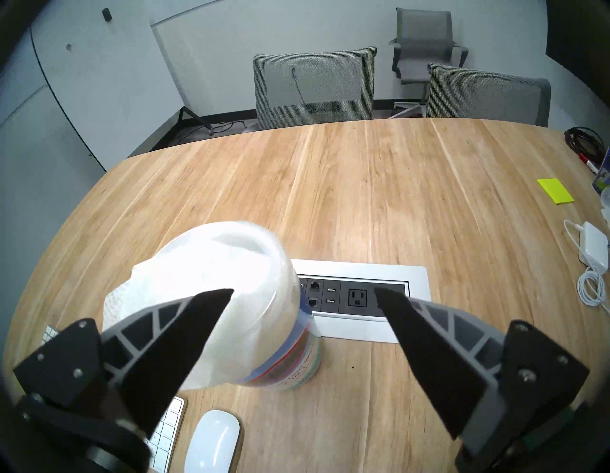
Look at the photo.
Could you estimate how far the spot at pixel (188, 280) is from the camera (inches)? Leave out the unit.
5.6

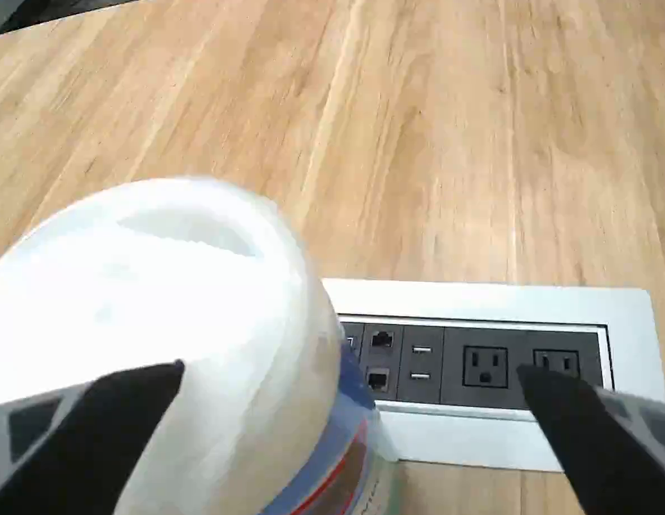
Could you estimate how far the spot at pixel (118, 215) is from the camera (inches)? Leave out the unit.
6.3

